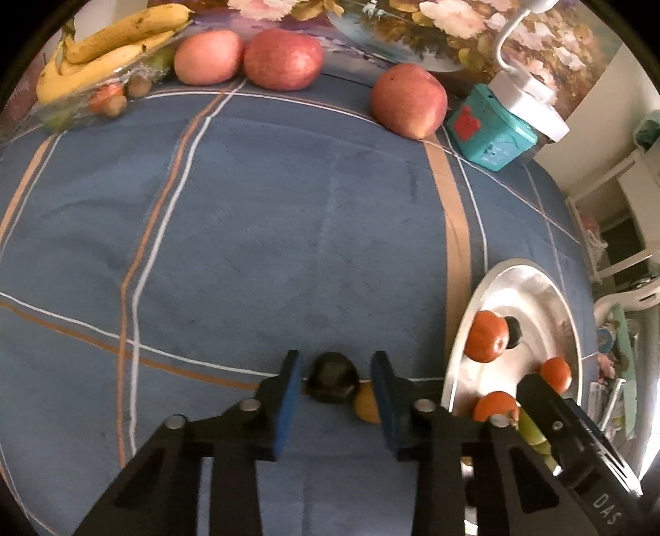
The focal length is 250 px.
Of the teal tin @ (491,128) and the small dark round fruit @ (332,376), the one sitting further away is the teal tin.
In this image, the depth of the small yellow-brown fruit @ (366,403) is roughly 11.9cm.
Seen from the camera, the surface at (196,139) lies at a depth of 14.5cm.
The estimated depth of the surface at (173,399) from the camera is 10.5cm.
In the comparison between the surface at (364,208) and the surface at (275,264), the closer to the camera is the surface at (275,264).
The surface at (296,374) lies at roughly 10.2cm from the camera.
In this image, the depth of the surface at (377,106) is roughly 19.1cm.
